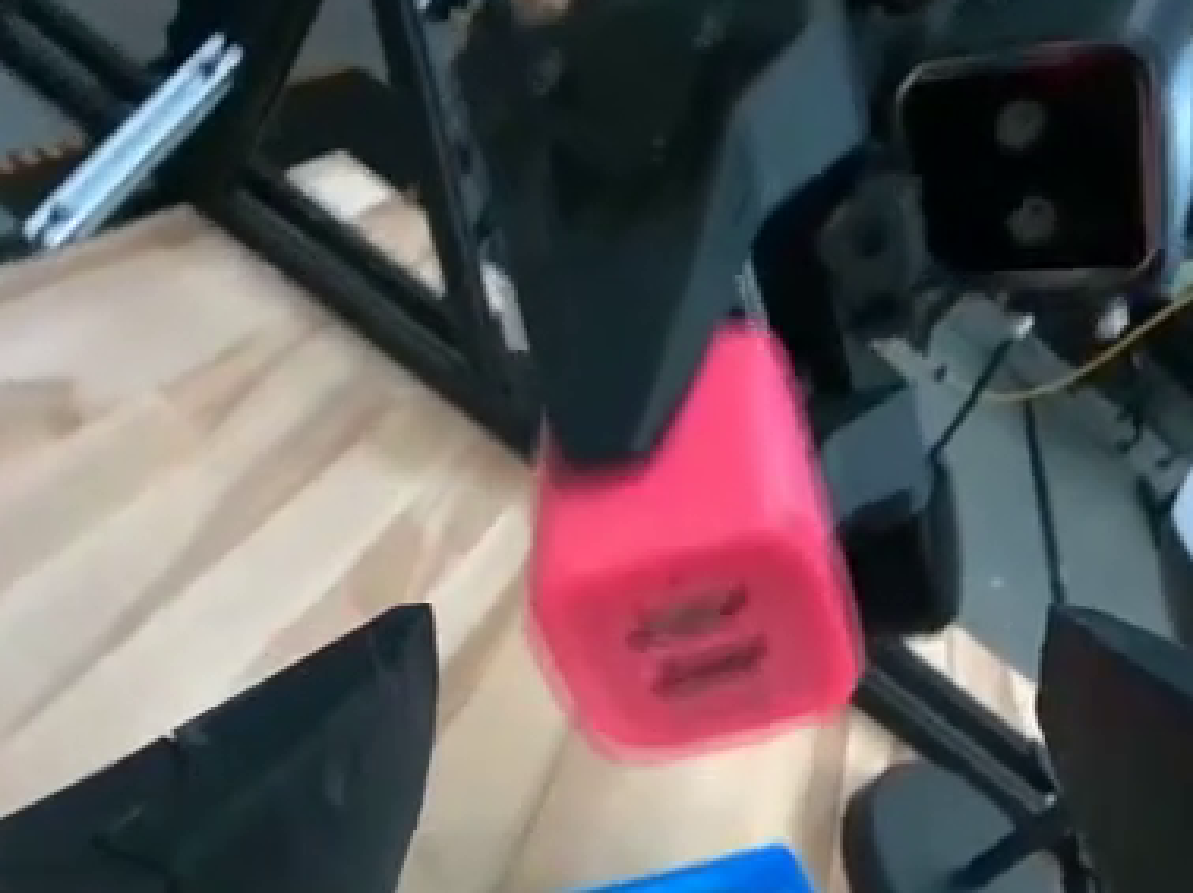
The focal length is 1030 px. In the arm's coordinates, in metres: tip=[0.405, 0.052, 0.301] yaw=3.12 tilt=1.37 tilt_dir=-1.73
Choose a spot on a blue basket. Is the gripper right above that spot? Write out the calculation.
Blue basket: pixel (749, 888)
Spot straight below the gripper: (763, 659)
Gap right in the image ~ 0.204 m
Gap up in the image ~ 0.201 m, ignoring height (the point only appears below the landing spot because of the viewpoint)
Image right, in the arm's axes = (cos(yaw), sin(yaw)) = (cos(3.12), sin(3.12)) = (-1.000, 0.022)
Image up, in the arm's axes = (-sin(yaw), cos(yaw)) = (-0.022, -1.000)
Move = gap right * image right + gap up * image up = 0.204 * (-1.000, 0.022) + 0.201 * (-0.022, -1.000) = (-0.208, -0.197) m
Target = tip + move = (0.405, 0.052) + (-0.208, -0.197) = (0.197, -0.145) m
Distance to move = sqrt((-0.208)**2 + (-0.197)**2) = 0.286 m
Lined up (within 0.02 m)? 0.286 >= 0.02, so no
